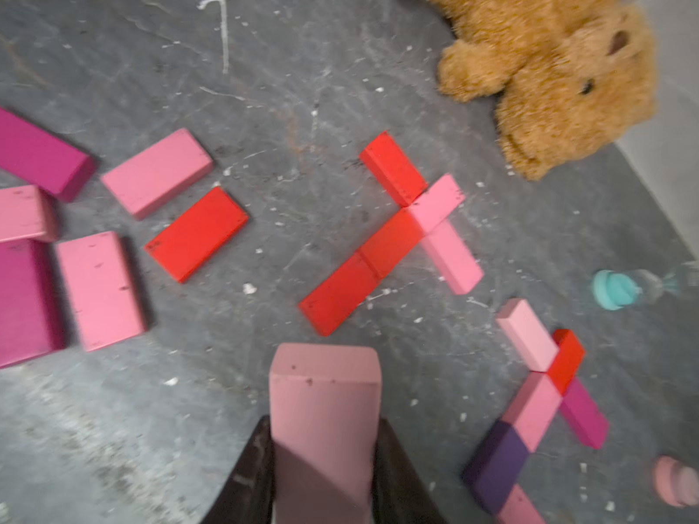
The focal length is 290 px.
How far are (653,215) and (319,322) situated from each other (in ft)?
1.699

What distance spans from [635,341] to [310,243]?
0.410 m

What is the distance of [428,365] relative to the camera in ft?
0.834

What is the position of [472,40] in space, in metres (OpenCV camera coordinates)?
(0.126, -0.215, 0.317)

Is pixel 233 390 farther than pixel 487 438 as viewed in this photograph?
No

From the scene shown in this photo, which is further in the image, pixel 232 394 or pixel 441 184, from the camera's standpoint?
pixel 441 184

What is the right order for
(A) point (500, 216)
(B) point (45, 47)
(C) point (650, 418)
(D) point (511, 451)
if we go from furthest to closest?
(C) point (650, 418) > (A) point (500, 216) > (D) point (511, 451) > (B) point (45, 47)

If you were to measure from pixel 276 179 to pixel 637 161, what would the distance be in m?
0.551

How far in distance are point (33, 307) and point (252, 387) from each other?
12.8cm

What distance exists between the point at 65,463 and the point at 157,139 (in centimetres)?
19.2

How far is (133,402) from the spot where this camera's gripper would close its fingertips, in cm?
14.4

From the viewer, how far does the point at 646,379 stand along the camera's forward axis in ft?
1.221

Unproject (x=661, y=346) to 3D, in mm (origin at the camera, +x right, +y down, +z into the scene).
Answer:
(383, 97, 397)

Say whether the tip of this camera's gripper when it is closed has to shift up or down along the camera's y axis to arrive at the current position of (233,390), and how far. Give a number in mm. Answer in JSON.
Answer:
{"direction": "down", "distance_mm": 29}

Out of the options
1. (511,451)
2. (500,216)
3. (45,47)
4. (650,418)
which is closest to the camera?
(45,47)

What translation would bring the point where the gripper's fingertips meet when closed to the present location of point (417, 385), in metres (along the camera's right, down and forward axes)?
(0.062, 0.044, 0.151)

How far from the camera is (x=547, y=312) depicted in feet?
1.070

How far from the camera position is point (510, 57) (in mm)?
306

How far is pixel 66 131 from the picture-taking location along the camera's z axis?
0.576 feet

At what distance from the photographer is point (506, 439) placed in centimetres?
25.5

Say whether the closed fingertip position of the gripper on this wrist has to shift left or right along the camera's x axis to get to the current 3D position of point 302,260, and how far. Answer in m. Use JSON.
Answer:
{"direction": "left", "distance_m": 0.030}

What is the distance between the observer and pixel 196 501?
170mm

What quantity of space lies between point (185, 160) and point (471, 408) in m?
0.292

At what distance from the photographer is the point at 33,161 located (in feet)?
0.506

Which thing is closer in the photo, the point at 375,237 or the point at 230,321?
the point at 230,321

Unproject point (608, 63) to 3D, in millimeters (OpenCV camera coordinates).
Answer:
(218, -157, 269)

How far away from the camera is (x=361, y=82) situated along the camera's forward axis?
0.281 m
